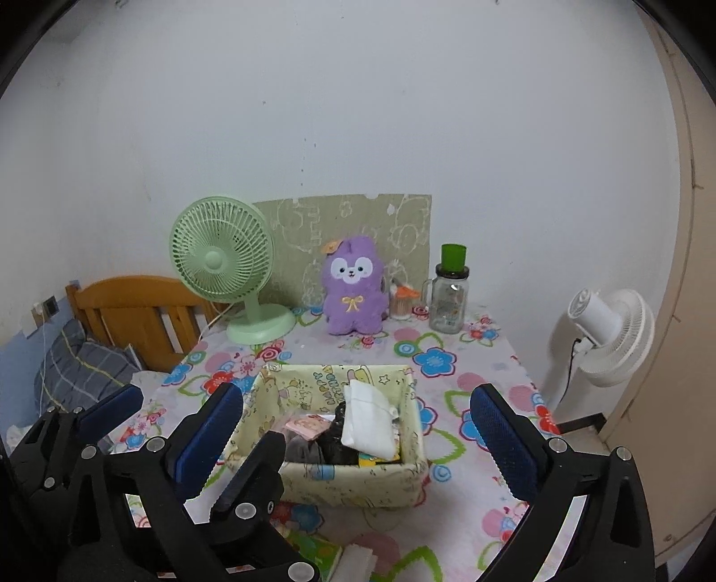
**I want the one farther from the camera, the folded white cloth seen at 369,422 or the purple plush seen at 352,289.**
purple plush

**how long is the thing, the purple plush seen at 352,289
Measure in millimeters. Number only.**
220

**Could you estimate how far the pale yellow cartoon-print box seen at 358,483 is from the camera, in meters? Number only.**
0.216

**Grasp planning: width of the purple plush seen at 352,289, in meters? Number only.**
0.125

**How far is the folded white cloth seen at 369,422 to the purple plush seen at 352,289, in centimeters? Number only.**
33.3

